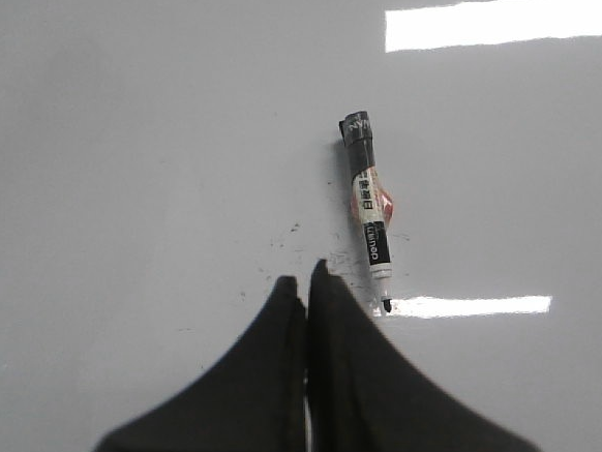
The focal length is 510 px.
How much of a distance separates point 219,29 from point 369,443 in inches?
15.57

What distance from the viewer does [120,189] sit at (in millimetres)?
379

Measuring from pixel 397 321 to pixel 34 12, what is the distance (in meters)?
0.379

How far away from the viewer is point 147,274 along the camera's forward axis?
0.364 metres

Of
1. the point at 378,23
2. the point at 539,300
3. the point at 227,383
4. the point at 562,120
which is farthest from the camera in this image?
the point at 378,23

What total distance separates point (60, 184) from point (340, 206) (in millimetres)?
209

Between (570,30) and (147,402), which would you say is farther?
(570,30)

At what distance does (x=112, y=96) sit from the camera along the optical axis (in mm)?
397

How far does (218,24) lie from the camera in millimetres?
405

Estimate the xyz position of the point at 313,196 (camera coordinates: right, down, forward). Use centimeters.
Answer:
(0.9, -2.2, 36.9)

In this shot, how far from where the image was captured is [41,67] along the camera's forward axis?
15.97 inches

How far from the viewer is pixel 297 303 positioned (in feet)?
0.376

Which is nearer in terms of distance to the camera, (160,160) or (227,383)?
(227,383)

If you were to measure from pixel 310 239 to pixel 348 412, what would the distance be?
291 mm

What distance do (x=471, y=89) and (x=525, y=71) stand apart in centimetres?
4.4

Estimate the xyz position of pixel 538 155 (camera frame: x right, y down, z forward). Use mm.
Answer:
(171, -51, 363)

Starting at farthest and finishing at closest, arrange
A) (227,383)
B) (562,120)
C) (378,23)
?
(378,23), (562,120), (227,383)

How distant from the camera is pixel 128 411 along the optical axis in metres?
0.345

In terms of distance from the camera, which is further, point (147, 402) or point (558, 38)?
point (558, 38)

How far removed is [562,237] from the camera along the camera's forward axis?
0.349 metres

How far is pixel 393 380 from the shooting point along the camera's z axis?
3.08 inches

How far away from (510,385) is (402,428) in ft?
0.996

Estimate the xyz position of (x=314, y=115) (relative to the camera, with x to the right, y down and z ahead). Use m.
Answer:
(0.011, -0.085, 0.383)
